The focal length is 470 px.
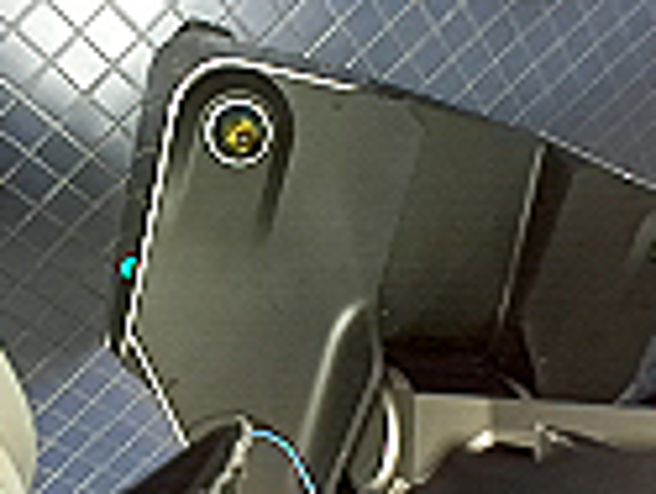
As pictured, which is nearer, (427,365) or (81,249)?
(427,365)

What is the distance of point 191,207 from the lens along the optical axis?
0.392m

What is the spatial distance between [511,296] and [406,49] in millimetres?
381

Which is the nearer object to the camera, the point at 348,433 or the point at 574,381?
the point at 348,433

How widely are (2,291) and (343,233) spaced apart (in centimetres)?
51.5

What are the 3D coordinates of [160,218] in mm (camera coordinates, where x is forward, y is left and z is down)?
(385, 140, -24)

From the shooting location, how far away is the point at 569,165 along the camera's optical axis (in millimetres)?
533

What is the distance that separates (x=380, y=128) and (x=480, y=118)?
0.152 metres

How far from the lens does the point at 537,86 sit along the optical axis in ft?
2.579

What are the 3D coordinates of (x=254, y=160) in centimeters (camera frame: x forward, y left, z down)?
(38.5, 6.1, -7.1)

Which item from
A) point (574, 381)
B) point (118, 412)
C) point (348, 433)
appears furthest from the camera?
point (118, 412)

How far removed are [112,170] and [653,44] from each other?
0.893 metres

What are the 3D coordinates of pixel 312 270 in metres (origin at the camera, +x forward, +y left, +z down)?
(0.448, 0.015, 0.023)

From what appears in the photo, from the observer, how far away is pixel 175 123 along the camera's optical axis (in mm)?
366

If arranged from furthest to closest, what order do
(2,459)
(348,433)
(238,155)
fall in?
(348,433), (238,155), (2,459)

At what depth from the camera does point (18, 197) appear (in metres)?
0.598

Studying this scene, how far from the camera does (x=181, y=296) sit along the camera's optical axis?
0.406m

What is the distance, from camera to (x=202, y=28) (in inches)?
21.82

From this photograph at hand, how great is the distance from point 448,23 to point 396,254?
394 mm

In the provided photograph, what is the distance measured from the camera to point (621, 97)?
0.849 metres

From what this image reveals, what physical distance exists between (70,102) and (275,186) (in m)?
0.350

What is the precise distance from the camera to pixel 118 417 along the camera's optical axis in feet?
2.514
